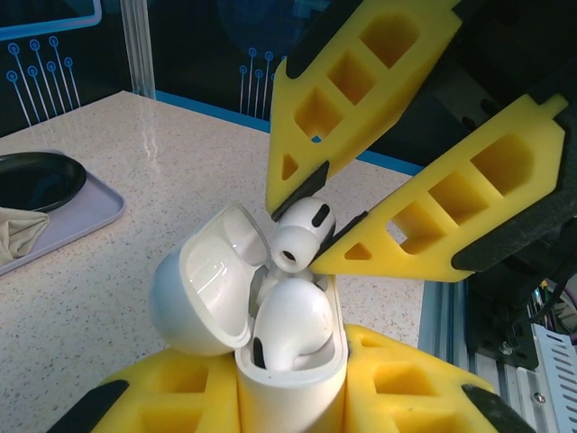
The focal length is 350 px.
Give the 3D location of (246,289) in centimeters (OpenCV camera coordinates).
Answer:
(-0.9, 1.6, 7.7)

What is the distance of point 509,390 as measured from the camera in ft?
1.124

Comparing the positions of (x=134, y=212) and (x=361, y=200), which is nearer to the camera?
(x=134, y=212)

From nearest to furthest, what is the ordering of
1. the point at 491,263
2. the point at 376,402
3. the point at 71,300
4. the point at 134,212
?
the point at 376,402, the point at 491,263, the point at 71,300, the point at 134,212

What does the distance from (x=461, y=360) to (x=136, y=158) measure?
1.789 ft

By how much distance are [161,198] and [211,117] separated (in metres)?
0.297

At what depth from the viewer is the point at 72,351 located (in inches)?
12.54

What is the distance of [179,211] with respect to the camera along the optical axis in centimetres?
49.2

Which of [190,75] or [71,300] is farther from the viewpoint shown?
[190,75]

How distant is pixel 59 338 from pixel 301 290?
0.354m

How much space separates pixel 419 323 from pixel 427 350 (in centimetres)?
3.0

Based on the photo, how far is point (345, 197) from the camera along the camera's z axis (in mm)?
572

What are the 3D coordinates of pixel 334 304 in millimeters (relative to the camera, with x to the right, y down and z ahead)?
(11, 21, 82)

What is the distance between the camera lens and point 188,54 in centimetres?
76.8

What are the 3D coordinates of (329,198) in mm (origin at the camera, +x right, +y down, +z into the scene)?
(66, -29, 564)

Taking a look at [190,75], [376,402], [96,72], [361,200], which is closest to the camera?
[376,402]

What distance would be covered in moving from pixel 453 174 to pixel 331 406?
5.4 cm

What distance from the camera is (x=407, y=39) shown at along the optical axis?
3.19 inches

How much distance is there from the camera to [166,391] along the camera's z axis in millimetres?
64

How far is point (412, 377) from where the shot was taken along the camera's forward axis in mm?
67

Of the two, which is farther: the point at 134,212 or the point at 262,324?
the point at 134,212

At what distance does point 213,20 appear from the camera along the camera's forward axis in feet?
2.317

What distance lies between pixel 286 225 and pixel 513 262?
39.6cm
